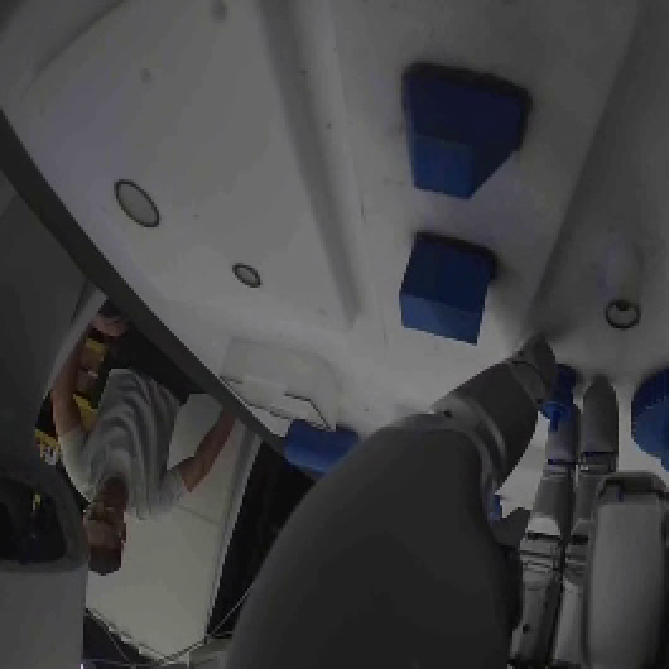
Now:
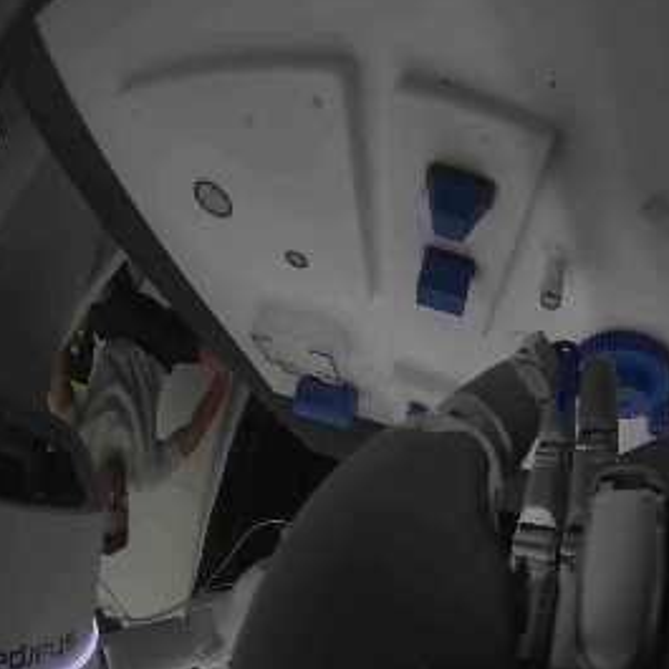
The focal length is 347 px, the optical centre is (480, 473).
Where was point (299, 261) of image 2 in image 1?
[250, 277]
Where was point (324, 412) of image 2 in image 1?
[324, 461]
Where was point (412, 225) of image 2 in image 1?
[388, 195]
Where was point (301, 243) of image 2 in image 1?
[247, 251]
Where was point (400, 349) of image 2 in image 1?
[400, 389]
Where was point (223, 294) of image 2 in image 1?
[189, 327]
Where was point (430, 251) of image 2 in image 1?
[421, 238]
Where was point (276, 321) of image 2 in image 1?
[247, 358]
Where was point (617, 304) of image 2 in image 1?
out of view
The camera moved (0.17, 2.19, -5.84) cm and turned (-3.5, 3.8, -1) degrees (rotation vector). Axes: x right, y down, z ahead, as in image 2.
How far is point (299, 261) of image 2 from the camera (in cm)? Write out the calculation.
Match in image 1: (250, 277)
Lens distortion: too large to triangulate
Depth ≈ 15.8 cm
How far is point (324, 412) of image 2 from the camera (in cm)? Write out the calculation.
Match in image 1: (324, 461)
Lens distortion: too large to triangulate
Depth ≈ 32.1 cm
